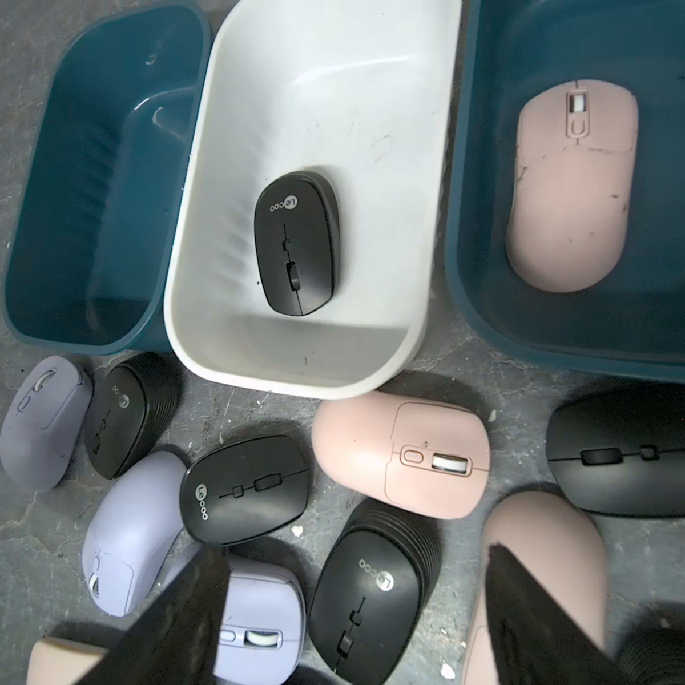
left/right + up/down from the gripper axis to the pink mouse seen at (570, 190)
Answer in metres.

In the gripper frame, pointing the fingers straight at the pink mouse seen at (570, 190) calls for a shift of 0.104m right and 0.066m up.

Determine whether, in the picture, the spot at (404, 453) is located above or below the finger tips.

In the picture, the spot at (404, 453) is above the finger tips.

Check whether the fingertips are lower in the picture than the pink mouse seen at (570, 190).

Yes.

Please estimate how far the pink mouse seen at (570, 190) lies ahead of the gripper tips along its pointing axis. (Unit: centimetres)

The gripper's remaining advance to be level with the pink mouse seen at (570, 190) is 14.3cm.

